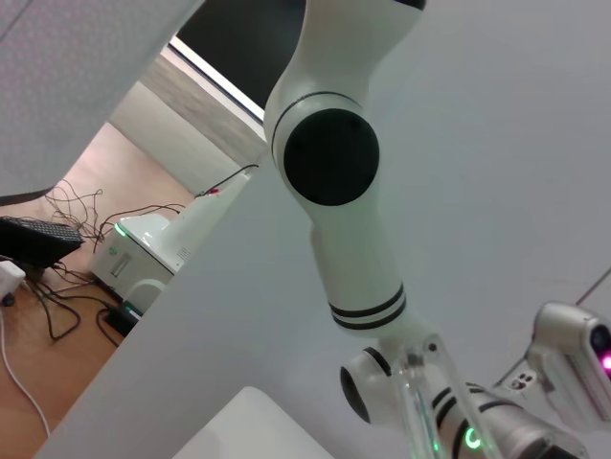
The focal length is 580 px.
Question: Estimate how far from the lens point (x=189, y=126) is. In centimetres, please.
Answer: 300.4cm from the camera.

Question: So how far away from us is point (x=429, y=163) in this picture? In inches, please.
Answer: Estimated at 24.2in.

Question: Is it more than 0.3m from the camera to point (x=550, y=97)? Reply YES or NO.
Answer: YES

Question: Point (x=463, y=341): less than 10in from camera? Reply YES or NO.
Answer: NO

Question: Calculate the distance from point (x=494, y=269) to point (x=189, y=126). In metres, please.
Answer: My estimate is 2.583m.

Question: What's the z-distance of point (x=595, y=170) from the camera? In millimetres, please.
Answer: Point (x=595, y=170) sits about 578mm away.

